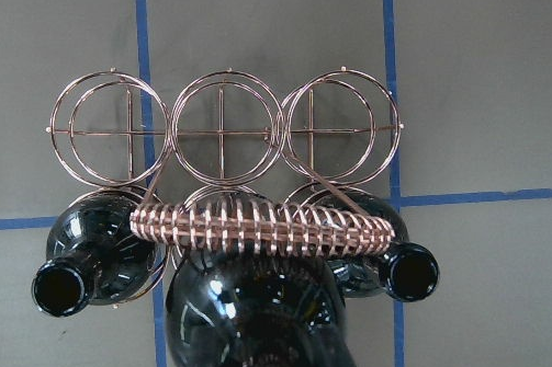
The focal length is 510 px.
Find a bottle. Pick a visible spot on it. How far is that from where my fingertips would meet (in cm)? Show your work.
Where the fingertips would meet: pixel (265, 357), depth: about 16.0 cm
Bottle: pixel (99, 264), depth: about 26.5 cm
Forward = object depth - fingertip depth = 26.5 - 16.0 = 10.5 cm
Right of the fingertips: about -8.0 cm
Down from the fingertips: about -0.9 cm
Distance = sqrt(forward^2 + right^2 + down^2) = sqrt(10.5^2 + (-8.0)^2 + (-0.9)^2) = 13.2 cm
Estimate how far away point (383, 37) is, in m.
0.49
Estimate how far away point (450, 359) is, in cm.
51.6
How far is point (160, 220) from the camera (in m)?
0.18
